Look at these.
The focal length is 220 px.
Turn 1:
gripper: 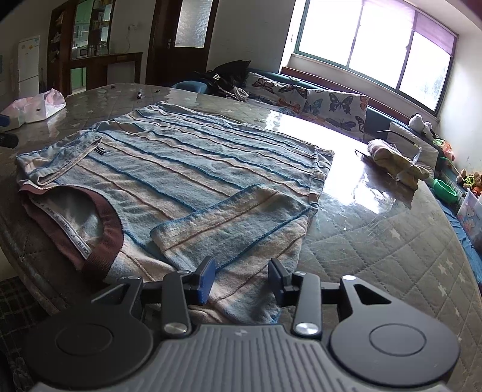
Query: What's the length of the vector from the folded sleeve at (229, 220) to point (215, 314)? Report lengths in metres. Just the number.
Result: 0.098
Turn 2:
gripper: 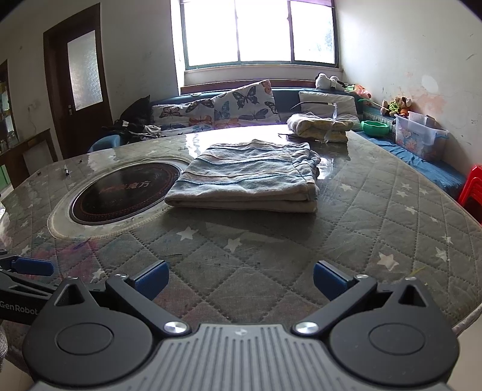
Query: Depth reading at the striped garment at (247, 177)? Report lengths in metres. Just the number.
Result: 0.306
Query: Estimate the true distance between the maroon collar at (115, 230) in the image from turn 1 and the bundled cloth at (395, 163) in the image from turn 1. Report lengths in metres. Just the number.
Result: 0.543
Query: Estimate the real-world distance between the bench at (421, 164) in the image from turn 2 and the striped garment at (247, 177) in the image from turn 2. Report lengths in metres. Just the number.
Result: 1.482
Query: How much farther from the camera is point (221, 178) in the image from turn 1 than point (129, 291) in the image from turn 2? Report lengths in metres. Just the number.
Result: 0.202
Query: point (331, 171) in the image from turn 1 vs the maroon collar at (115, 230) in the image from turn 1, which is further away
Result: point (331, 171) in the image from turn 1
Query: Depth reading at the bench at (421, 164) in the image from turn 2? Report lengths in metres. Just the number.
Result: 1.128
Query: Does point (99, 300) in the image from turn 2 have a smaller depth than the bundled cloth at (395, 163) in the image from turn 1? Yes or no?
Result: yes
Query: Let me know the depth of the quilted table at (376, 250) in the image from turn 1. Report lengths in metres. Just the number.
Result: 0.231
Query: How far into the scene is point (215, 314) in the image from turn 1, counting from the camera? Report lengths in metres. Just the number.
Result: 0.137
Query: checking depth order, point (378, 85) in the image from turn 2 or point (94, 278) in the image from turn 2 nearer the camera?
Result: point (94, 278) in the image from turn 2
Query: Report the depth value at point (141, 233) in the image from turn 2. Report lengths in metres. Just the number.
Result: 0.266
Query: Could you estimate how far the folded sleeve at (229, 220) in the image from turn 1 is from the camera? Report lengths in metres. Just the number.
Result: 0.215
